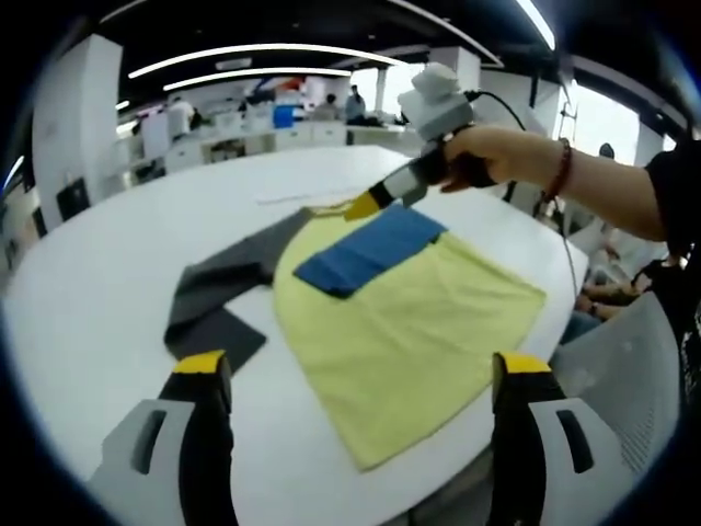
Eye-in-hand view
Find the distance between the garment at (x=405, y=330) and the camera. Use a full sentence.
The estimated depth of the garment at (x=405, y=330) from the camera is 9.8 inches.

What's the distance to the spot at pixel (x=377, y=195) from the camera position? Use a full sentence.
The camera sees the spot at pixel (x=377, y=195) at a depth of 9.6 inches.

What's the distance to the spot at pixel (x=249, y=285) from the camera position? Use a full sentence.
The estimated depth of the spot at pixel (x=249, y=285) from the camera is 11.1 inches.

Of the spot at pixel (x=403, y=135) and the spot at pixel (x=352, y=68), which lies nearer to the camera? Use a full sentence.
In the depth comparison of the spot at pixel (x=403, y=135) and the spot at pixel (x=352, y=68), the closer one is the spot at pixel (x=403, y=135).

which is deeper the spot at pixel (x=294, y=450) or the spot at pixel (x=290, y=277)
Use a full sentence.
For the spot at pixel (x=294, y=450) versus the spot at pixel (x=290, y=277), the deeper object is the spot at pixel (x=290, y=277).

